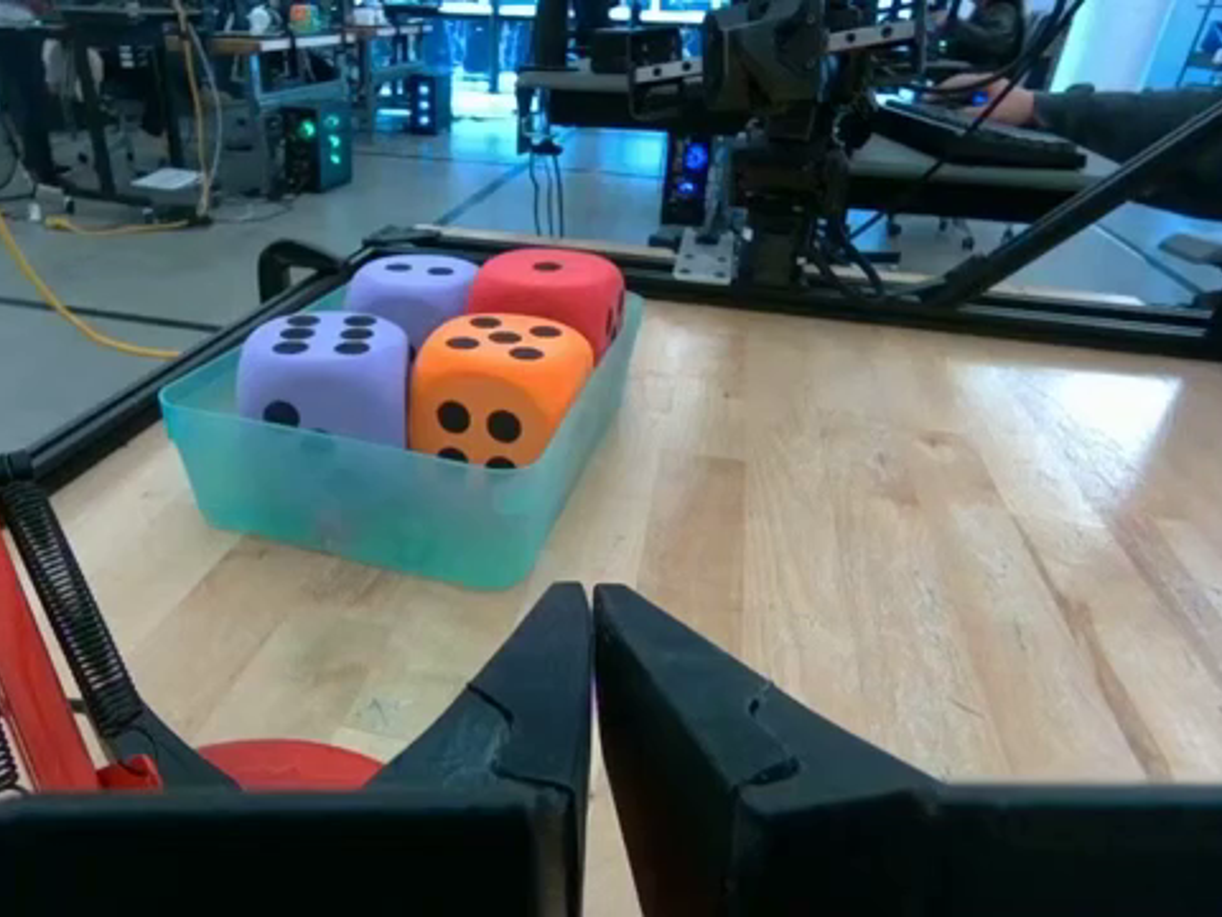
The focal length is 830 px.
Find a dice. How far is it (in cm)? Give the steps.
Position in the image: (500, 368)
Edges: (412, 371), (572, 404)
Size in pixels = √((572 - 412)² + (404 - 371)²) = 163 px
Physical size ≈ 7.6 cm
Depth = focal length × physical size / size in pixels = 830 × 7.6 / 163 = 38.7 cm
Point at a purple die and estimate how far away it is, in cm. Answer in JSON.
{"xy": [411, 289], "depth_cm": 46.9}
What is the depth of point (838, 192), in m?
0.67
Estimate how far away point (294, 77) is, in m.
4.55
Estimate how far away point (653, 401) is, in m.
0.54
